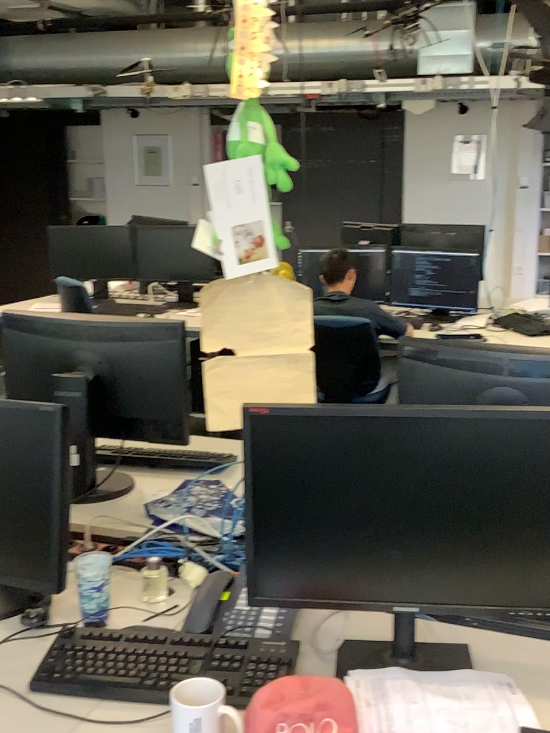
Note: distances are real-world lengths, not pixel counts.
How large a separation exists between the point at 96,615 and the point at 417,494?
759 millimetres

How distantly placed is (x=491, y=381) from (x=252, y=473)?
0.83m

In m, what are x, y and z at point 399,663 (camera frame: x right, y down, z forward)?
(0.22, 0.53, 1.63)

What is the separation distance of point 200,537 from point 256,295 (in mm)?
694

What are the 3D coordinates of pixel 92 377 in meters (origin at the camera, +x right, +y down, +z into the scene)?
(-0.50, 0.03, 2.54)

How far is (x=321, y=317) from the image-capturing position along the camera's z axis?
15.5 ft

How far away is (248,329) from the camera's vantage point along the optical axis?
68.0 inches

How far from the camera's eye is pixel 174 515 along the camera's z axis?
7.47ft

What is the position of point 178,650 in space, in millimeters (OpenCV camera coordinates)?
(-173, 513, 1682)

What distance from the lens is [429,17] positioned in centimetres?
460

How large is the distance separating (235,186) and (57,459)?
675 millimetres

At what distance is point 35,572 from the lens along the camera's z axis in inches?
72.6

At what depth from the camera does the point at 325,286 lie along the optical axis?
4733 mm

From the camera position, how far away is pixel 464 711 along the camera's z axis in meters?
1.51

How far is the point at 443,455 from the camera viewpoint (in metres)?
1.53

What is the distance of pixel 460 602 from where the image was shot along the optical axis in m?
1.56
